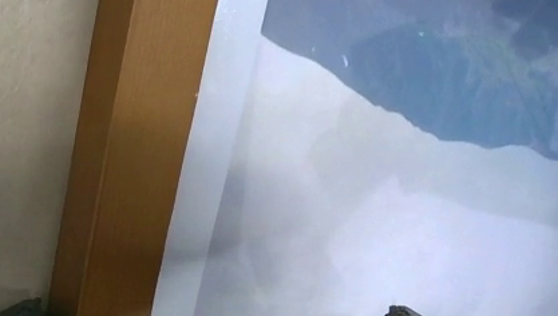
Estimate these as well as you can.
the spot at pixel 502,142 depth from viewpoint: 230mm.
the spot at pixel 319,130 depth estimate: 171mm.
foreground pick, the spot at pixel 533,38 vs the spot at pixel 101,149: The spot at pixel 101,149.
the spot at pixel 101,149 distance from the spot at pixel 319,130: 68mm.
range to the spot at pixel 367,133: 184mm.
